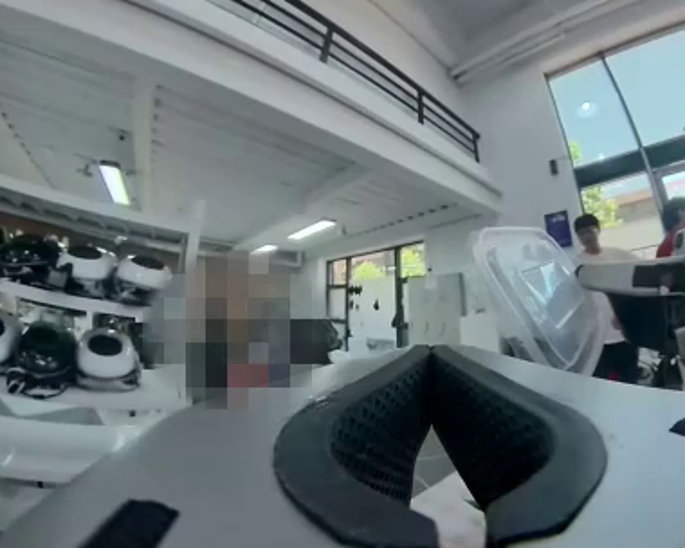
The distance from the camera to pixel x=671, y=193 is 1.6 m.
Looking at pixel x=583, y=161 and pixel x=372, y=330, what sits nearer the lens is pixel x=583, y=161.
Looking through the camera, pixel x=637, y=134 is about 1.8 m away.
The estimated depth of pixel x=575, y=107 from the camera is 2.4 m.
